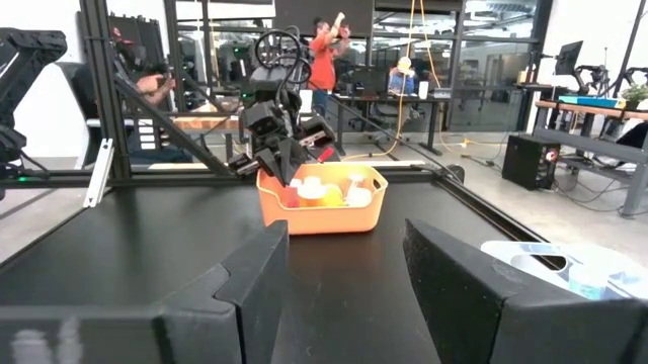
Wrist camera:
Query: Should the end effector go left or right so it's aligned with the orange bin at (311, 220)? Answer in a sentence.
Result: In this image, the orange bin sits on the gripper's left.
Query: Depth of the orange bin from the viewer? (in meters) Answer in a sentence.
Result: From the viewpoint of this photo, the orange bin is 0.490 m away.
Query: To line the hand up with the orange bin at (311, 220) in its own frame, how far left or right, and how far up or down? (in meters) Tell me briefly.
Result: The gripper should go 0.028 m left and 0.174 m down.
